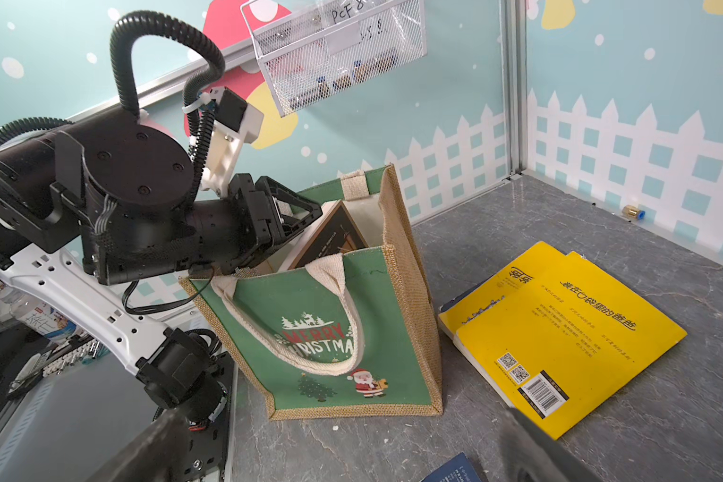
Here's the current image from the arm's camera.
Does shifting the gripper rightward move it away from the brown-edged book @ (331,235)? Yep.
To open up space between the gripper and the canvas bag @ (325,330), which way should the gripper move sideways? Right.
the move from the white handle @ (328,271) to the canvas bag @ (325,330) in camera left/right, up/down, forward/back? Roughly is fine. 7 millimeters to the left, then 66 millimeters down, then 67 millimeters forward.
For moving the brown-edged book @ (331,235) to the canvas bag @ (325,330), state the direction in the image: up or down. Down.
